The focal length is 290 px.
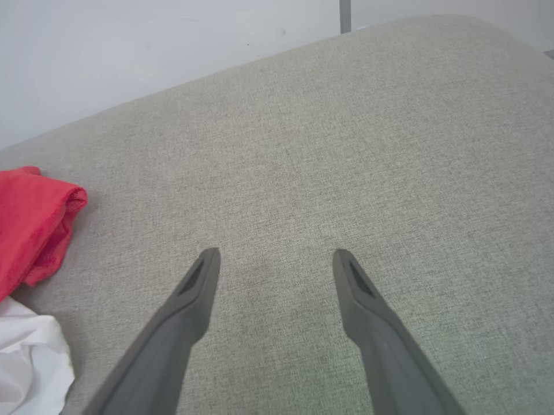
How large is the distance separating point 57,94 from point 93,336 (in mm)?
498

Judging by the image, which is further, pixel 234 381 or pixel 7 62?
pixel 7 62

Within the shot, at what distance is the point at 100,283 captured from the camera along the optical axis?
0.192 metres

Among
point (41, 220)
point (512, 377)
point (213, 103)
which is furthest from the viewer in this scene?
point (213, 103)

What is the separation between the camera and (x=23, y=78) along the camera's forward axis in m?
0.454

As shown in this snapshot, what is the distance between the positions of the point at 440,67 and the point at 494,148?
0.371 ft

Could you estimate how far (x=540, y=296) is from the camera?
0.472ft

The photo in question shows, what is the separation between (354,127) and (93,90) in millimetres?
490

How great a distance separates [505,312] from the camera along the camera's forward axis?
0.142 metres

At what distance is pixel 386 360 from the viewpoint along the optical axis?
7.1 centimetres

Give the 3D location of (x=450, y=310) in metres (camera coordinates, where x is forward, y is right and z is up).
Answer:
(0.147, 0.089, -0.053)

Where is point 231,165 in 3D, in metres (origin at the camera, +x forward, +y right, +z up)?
(0.230, -0.036, 0.034)

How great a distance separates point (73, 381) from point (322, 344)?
144 millimetres

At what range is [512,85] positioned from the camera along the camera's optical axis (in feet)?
0.783

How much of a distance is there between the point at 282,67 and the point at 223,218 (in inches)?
7.93

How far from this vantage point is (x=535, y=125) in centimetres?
20.8

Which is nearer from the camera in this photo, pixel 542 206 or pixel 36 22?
pixel 542 206

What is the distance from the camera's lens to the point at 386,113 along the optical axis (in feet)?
0.774

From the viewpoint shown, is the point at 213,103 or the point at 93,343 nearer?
the point at 93,343

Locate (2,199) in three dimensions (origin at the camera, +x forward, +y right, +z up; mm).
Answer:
(204, -205, 6)

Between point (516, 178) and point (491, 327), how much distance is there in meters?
0.101

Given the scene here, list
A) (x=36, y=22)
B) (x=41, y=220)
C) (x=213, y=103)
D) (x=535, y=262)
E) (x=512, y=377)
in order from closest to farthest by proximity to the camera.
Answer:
(x=512, y=377), (x=535, y=262), (x=41, y=220), (x=213, y=103), (x=36, y=22)

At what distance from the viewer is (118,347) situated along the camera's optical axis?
16.8 centimetres
